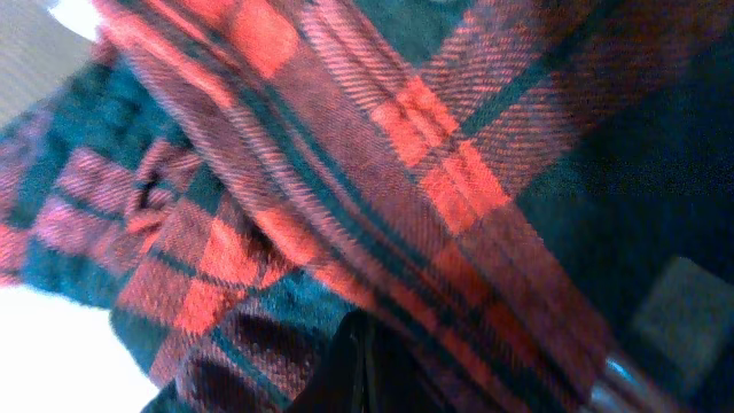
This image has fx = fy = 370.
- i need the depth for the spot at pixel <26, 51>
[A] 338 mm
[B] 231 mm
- [B] 231 mm
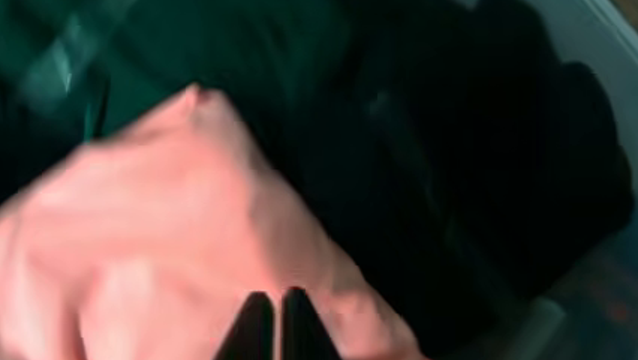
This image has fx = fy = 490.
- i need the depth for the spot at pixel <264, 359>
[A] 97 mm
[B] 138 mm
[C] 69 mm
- [C] 69 mm
